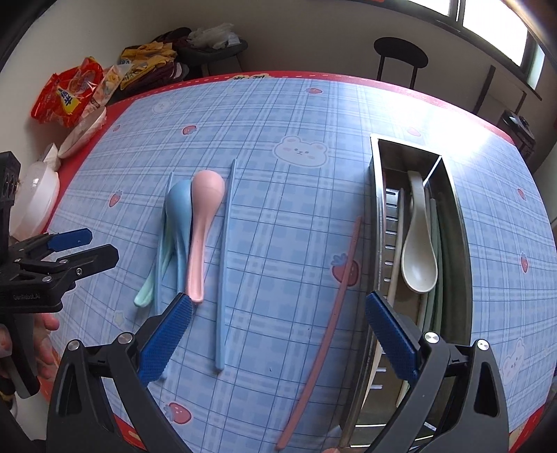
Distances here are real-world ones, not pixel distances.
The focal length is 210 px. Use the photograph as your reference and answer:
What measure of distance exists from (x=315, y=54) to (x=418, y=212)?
3.499ft

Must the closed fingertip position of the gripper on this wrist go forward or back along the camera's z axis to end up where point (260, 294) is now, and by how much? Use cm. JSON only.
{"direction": "forward", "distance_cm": 4.7}

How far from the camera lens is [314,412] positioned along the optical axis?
125 millimetres

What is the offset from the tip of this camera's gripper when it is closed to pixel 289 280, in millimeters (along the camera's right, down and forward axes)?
(9, 5, 51)

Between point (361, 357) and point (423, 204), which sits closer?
point (361, 357)

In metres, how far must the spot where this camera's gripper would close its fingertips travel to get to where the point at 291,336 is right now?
0.057

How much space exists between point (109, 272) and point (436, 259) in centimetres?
35.7

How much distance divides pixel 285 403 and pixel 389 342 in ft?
0.376

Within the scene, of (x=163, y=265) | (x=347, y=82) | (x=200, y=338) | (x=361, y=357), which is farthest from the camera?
(x=347, y=82)

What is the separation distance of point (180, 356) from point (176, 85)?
1.923ft

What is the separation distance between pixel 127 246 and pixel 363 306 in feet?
0.861

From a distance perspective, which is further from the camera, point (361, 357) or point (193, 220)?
point (193, 220)

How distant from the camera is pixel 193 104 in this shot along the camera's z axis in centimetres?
33.9

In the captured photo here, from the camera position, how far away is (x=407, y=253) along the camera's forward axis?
0.166m

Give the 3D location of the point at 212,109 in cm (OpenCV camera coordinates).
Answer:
(-11.3, -21.3, 31.8)

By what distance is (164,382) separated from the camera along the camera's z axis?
0.468 ft

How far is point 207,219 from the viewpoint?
0.201 m

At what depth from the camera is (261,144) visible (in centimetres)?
25.9

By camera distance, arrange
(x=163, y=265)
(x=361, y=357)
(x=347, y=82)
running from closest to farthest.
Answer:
1. (x=361, y=357)
2. (x=163, y=265)
3. (x=347, y=82)

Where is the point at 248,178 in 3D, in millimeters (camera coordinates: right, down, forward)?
(-33, -59, 234)

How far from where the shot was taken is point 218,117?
301 millimetres

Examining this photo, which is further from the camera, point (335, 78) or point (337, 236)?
point (335, 78)

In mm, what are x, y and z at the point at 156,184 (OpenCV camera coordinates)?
(-163, -63, 250)

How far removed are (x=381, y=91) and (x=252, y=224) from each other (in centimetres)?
36.1

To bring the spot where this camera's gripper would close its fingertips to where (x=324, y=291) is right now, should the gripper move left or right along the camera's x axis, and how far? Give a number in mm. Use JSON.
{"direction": "right", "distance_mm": 39}

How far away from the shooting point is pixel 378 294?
0.098 m

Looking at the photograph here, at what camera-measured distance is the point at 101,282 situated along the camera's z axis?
7.60 inches
